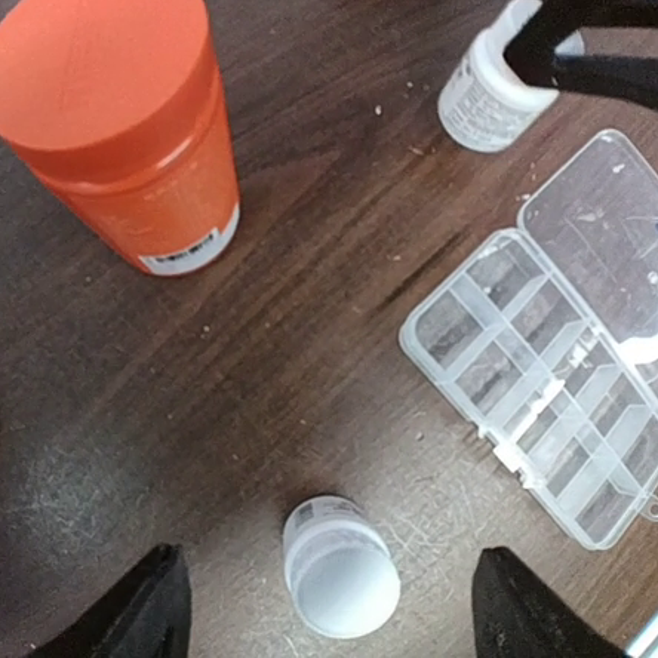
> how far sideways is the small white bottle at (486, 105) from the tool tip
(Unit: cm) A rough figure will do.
In the left-right direction, the small white bottle at (486, 105) is displaced from the claw by 5 cm to the right.
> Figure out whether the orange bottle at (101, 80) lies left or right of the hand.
To center on the orange bottle at (101, 80), the arm must translate left.
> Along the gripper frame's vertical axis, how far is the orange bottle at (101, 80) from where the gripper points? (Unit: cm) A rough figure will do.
The up/down move of the end effector in its own frame that lines it up with the orange bottle at (101, 80) is 9 cm up.
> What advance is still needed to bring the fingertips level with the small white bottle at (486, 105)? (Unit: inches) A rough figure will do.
In the pointing direction, the distance still to close between the jaws and the small white bottle at (486, 105) is 4 in.
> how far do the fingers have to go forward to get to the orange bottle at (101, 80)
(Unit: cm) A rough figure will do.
To be level with the orange bottle at (101, 80), the gripper must still advance 3 cm.
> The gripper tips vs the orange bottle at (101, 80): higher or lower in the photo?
In the photo, the gripper tips appear lower than the orange bottle at (101, 80).
